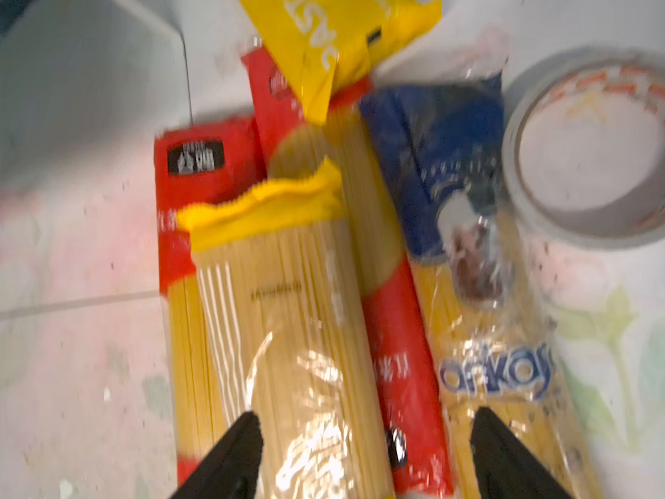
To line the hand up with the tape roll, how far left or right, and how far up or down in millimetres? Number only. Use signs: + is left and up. [-123, 19]
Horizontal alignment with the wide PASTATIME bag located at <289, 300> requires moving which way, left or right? left
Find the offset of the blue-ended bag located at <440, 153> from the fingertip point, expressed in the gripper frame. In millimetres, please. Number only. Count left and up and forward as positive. [-42, 51, 103]
